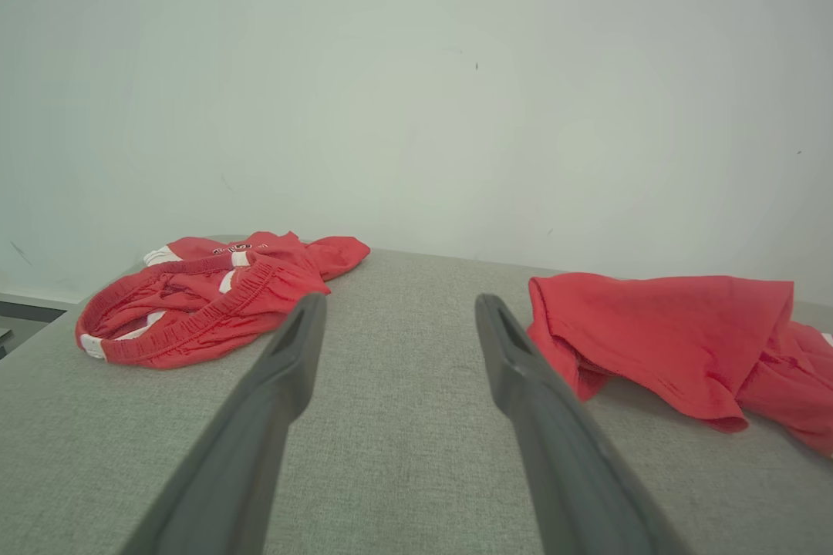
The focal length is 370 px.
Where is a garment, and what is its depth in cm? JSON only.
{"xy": [213, 294], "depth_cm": 31.8}
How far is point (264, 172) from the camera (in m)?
0.662
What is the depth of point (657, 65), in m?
0.556
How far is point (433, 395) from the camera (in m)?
0.271
